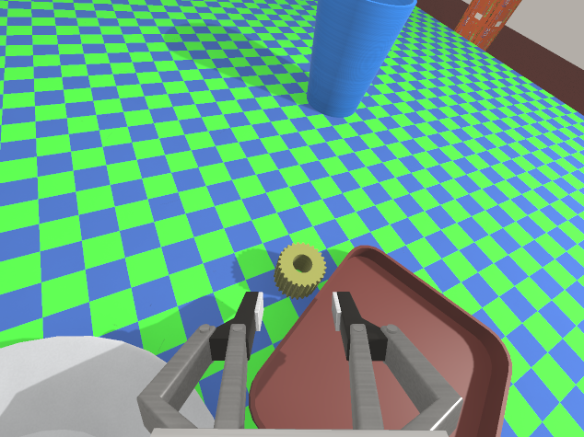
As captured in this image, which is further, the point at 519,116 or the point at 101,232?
the point at 519,116

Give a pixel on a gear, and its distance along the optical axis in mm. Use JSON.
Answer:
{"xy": [302, 263], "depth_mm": 181}

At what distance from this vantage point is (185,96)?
0.280m

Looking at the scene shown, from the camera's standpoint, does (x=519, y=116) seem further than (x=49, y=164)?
Yes

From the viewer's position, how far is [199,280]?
17.4cm

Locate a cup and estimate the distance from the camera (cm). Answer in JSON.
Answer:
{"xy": [351, 49], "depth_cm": 24.2}

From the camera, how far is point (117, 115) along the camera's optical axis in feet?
0.805

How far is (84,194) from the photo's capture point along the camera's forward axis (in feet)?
0.635

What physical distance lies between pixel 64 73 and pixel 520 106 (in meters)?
0.592

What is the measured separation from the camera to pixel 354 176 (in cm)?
25.7

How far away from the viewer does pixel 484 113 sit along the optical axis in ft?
1.246

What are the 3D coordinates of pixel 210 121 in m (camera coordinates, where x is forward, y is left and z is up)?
(0.264, 0.079, 0.093)

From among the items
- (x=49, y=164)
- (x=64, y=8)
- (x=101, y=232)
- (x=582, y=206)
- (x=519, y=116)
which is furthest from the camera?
(x=519, y=116)

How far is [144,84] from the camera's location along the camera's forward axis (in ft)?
0.913

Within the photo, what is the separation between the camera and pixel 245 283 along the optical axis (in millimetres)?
178

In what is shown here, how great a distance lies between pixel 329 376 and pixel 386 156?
0.215 m

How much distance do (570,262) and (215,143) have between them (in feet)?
1.107

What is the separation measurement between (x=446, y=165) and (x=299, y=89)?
0.616 feet

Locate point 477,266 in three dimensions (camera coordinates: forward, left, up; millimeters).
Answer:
(221, -151, -39)

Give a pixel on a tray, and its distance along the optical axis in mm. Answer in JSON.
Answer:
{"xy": [382, 299], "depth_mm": 186}
